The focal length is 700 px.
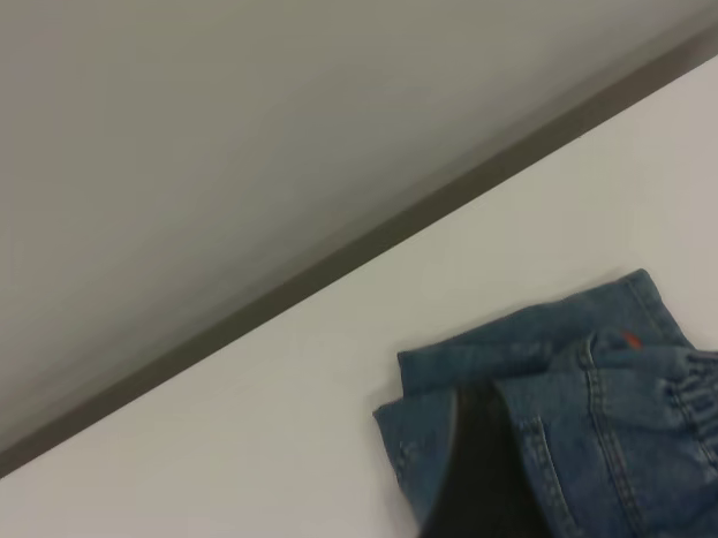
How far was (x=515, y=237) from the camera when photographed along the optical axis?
0.621 metres

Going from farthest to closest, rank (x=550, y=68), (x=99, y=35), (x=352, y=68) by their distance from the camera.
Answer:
1. (x=550, y=68)
2. (x=352, y=68)
3. (x=99, y=35)

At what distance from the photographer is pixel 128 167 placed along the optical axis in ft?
1.447

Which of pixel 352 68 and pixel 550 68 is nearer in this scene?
pixel 352 68

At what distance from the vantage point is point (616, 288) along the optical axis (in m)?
0.556

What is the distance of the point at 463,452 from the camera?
10.1 centimetres

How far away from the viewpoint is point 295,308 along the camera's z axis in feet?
2.035

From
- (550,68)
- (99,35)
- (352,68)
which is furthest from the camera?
(550,68)

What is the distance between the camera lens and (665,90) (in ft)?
2.152

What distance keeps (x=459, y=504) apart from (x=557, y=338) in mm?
472

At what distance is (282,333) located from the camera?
61.4cm

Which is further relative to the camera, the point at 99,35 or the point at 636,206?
the point at 636,206

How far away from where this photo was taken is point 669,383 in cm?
48.6

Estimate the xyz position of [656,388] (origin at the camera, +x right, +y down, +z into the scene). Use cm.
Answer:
(20.4, 8.2, 48.7)

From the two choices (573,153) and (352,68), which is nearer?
(352,68)

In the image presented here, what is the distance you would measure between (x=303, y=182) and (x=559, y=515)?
0.316m

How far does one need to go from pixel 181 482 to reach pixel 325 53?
1.173 feet

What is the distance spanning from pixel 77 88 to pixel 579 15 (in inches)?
16.17

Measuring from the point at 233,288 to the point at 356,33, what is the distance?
0.288 meters

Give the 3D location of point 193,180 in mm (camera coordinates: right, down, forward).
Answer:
(-114, -61, 488)

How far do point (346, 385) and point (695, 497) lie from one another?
0.882 feet

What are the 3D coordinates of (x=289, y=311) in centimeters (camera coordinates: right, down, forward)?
(-6.1, 3.8, 62.0)

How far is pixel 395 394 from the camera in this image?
58.4cm
